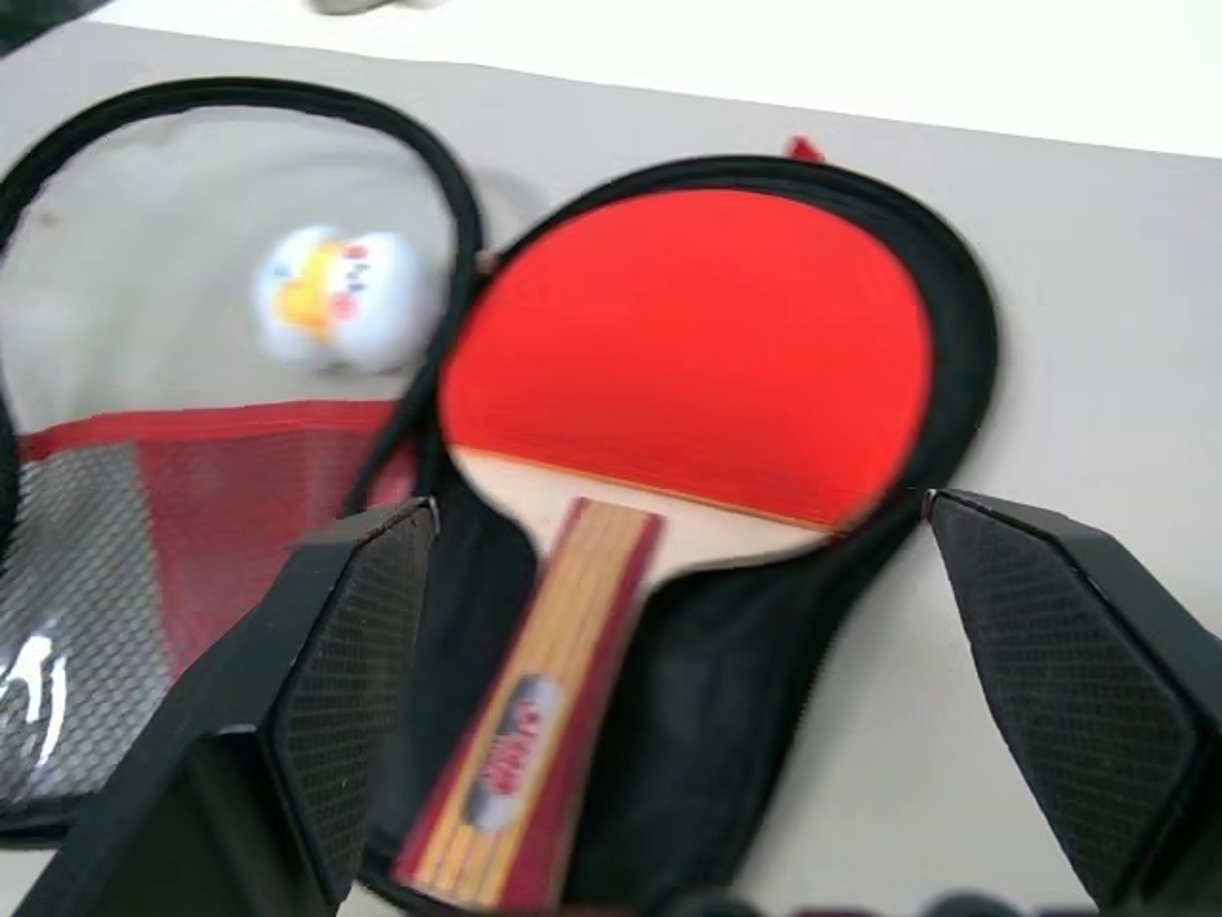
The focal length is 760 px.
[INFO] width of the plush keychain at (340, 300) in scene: 6.2 cm
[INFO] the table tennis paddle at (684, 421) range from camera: 23.4 cm
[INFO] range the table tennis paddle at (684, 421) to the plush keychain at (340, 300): 12.7 cm
